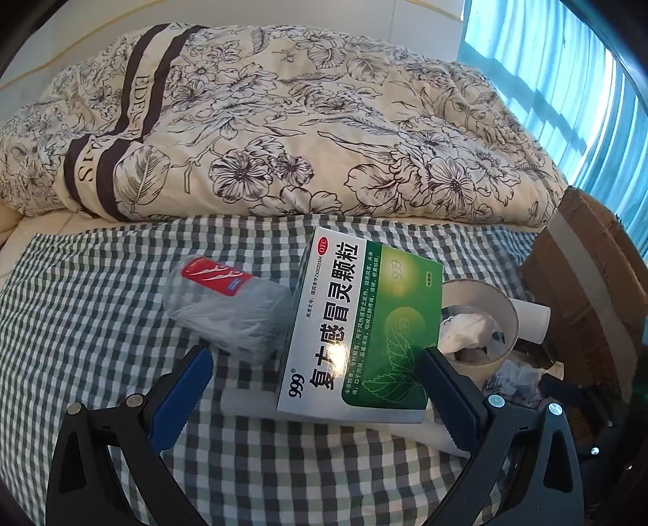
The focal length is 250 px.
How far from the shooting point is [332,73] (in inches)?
15.07

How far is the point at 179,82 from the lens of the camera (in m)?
0.340

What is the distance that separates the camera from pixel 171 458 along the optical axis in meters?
0.123

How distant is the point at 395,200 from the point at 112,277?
0.356 m

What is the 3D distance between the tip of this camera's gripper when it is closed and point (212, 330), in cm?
7.7

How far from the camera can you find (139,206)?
0.815 feet

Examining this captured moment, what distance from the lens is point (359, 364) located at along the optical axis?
106mm

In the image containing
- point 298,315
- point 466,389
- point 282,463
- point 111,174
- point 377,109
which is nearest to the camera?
point 466,389

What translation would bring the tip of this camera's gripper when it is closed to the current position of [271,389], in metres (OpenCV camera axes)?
(-0.032, 0.049, 0.043)

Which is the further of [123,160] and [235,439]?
[123,160]

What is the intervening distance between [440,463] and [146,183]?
1.343 feet

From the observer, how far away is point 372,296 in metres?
0.115

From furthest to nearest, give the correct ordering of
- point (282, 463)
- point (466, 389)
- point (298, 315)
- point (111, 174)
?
point (111, 174)
point (282, 463)
point (298, 315)
point (466, 389)

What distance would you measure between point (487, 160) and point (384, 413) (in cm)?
41.5

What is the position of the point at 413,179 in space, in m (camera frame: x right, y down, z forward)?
(0.124, -0.122, 0.278)

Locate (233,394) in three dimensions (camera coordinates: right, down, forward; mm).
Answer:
(-59, 86, 163)

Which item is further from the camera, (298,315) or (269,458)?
(269,458)

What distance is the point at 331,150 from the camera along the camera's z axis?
27.1 cm

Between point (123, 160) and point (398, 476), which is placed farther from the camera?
point (123, 160)

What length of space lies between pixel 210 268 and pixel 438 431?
0.699 feet

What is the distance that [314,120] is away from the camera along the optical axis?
30.2cm

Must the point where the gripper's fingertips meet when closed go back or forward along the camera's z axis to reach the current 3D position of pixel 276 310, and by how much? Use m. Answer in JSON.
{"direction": "forward", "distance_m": 0.032}

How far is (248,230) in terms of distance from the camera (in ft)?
0.903

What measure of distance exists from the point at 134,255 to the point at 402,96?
51.9 centimetres

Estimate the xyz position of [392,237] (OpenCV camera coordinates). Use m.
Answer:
(0.092, -0.048, 0.282)

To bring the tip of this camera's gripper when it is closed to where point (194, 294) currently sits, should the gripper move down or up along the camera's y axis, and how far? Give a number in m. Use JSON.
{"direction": "up", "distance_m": 0.023}

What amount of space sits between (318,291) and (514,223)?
413 millimetres
